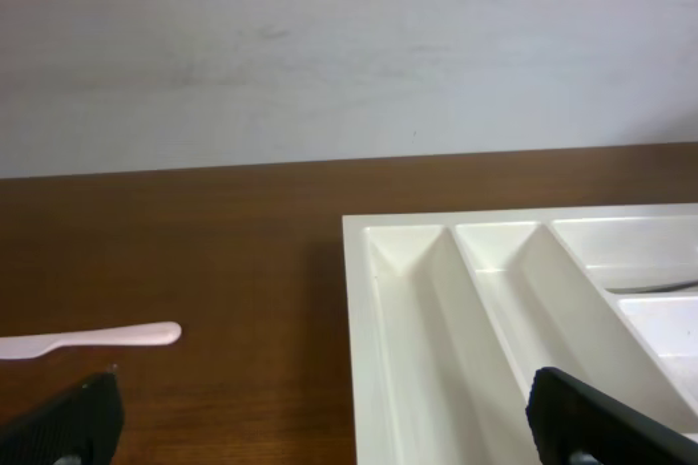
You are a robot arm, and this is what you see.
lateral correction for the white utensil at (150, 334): left: 14cm
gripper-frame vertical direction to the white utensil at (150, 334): down
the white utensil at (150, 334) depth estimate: 34cm
